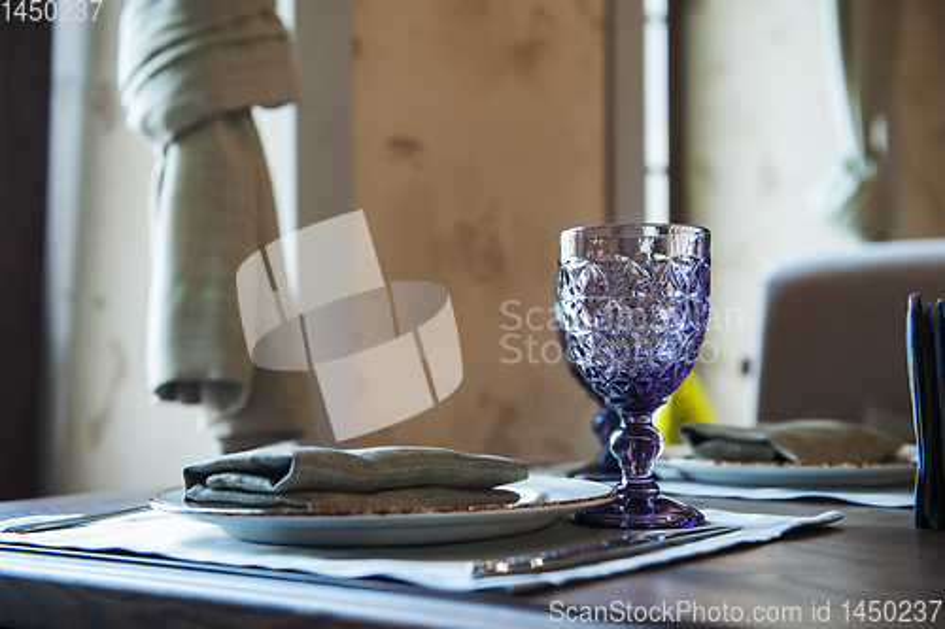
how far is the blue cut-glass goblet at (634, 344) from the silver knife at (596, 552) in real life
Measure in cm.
Roughly 17.6 centimetres.
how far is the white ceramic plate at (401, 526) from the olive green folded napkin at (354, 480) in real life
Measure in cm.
Roughly 4.7 centimetres.
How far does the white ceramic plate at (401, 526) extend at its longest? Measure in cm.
That's around 24.3 centimetres.
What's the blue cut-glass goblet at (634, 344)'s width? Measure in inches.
About 3.2 inches.
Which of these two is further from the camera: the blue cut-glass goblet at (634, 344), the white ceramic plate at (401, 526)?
The blue cut-glass goblet is the more distant one.
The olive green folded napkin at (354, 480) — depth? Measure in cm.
I'd say 79.8 centimetres.
